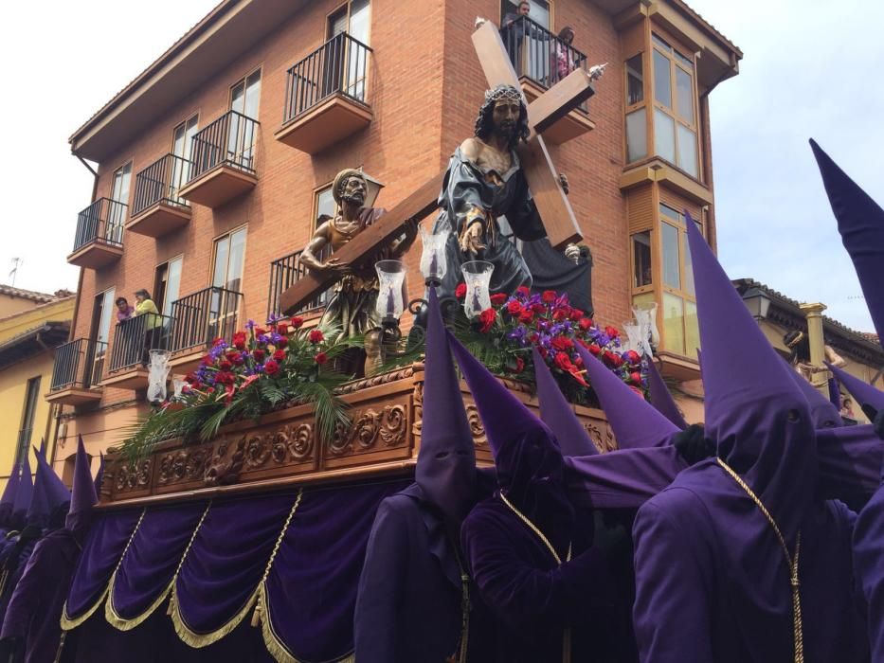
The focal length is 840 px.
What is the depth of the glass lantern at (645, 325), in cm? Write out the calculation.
Endpoints: (645, 305), (654, 356)
True span ~ 32.1 cm
Span in pixels = sqrt((654 - 645)**2 + (356 - 305)**2) = 52 px
Depth = focal length * true span / span in pixels = 840 * 32.1 / 52 = 518.5 cm
